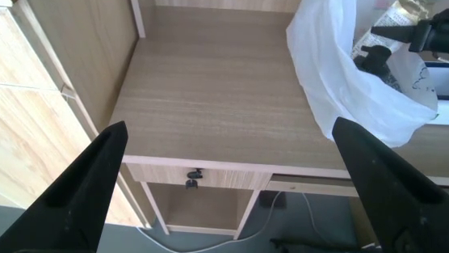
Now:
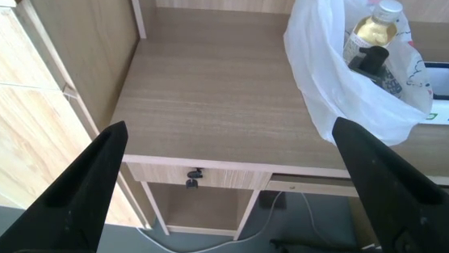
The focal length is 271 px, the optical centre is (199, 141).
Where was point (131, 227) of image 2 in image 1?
[131, 227]
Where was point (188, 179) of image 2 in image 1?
[188, 179]
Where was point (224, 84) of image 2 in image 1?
[224, 84]
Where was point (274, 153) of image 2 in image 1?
[275, 153]
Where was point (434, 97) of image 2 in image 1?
[438, 97]
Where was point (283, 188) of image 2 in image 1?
[283, 188]
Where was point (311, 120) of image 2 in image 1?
[312, 120]
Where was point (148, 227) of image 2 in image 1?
[148, 226]
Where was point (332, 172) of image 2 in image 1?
[332, 172]
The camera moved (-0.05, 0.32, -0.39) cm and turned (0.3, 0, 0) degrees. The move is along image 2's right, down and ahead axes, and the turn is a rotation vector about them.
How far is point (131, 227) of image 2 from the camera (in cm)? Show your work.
Same point in image 1: (131, 227)
Lens distortion: small
With the camera's turn undone = (131, 227) rotated by (-0.3, 0, 0) degrees = (131, 229)
Disparity in y = 229 - 227 = 2 px, too small to triangulate
Depth: about 104.4 cm
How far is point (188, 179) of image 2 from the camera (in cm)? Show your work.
Same point in image 1: (188, 179)
Lens distortion: small
With the camera's turn undone = (188, 179) rotated by (-0.3, 0, 0) degrees = (188, 180)
Disparity in y = 180 - 179 = 1 px, too small to triangulate
Depth: about 51.0 cm
